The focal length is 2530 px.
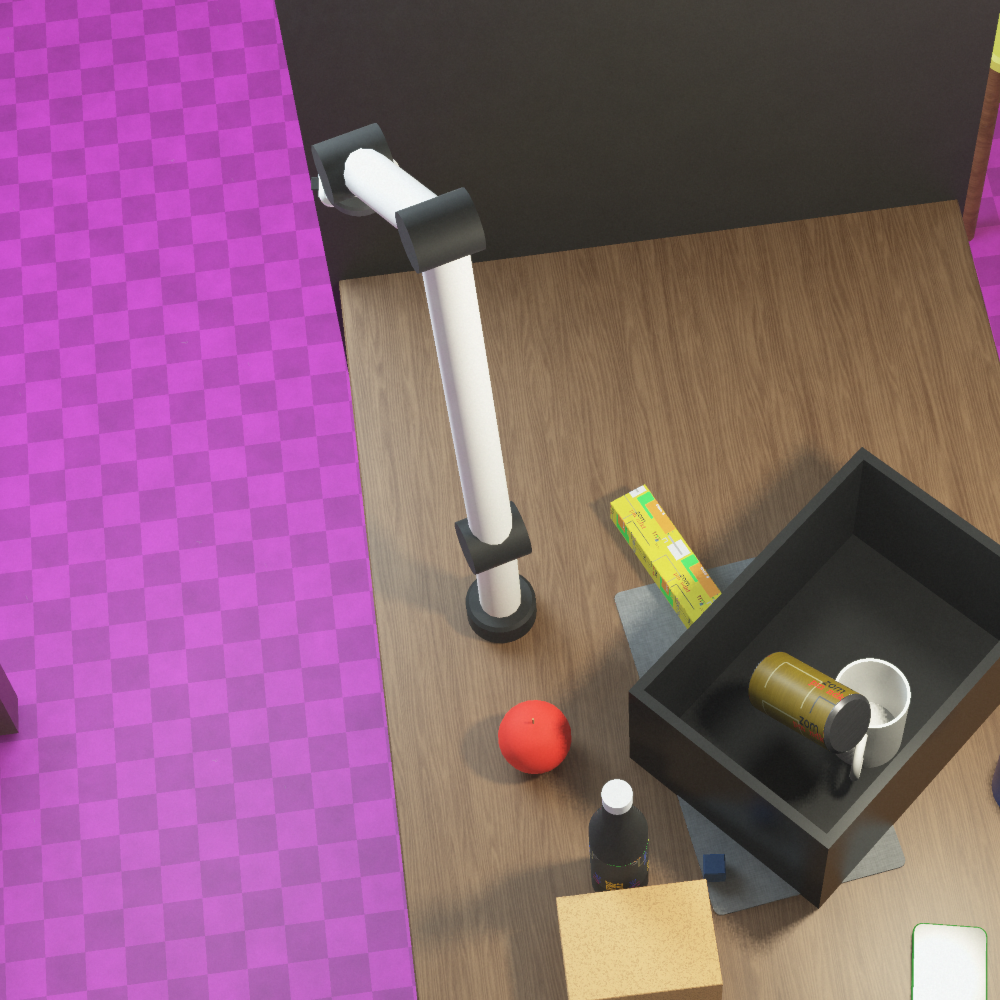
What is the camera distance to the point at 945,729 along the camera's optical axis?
257.8cm

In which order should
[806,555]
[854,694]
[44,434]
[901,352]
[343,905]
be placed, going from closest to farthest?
[854,694] < [806,555] < [901,352] < [343,905] < [44,434]

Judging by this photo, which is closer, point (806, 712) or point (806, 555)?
point (806, 712)

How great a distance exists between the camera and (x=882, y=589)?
9.192 ft

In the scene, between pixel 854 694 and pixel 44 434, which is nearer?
pixel 854 694

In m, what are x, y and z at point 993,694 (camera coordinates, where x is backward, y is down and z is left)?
(-2.667, 0.205, -0.521)

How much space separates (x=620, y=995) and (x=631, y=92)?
3.236ft

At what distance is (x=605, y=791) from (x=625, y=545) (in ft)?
1.501

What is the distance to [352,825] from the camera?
361.2 cm

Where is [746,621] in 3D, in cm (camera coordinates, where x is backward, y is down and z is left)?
(-271.5, 13.1, -26.5)

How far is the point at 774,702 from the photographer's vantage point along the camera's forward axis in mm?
2601

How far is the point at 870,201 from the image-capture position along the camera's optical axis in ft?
9.965

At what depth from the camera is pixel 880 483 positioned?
2703 millimetres

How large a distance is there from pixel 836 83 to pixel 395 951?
1.393 meters

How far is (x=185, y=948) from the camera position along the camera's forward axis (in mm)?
3536

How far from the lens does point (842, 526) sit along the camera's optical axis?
2.785 metres

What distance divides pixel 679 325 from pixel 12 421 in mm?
1392

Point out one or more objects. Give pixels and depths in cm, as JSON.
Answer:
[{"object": "can", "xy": [809, 702], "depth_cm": 256.6}, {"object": "block", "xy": [714, 867], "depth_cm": 263.0}]
